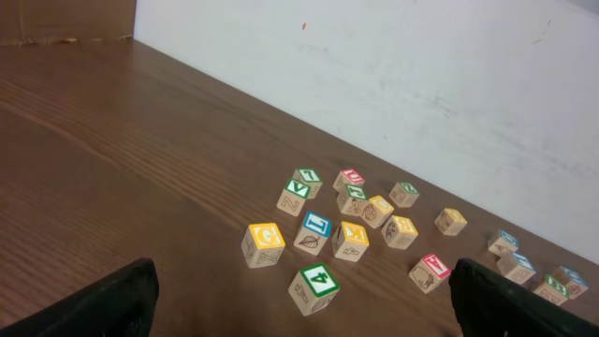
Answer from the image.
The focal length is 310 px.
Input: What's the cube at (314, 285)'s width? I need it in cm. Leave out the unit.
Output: 4.1
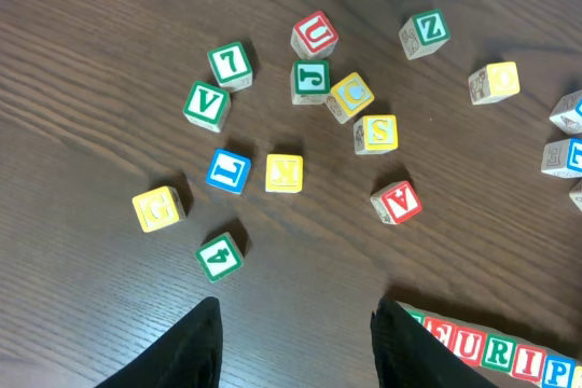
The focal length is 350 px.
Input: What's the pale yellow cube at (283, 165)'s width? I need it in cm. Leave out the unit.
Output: 3.0
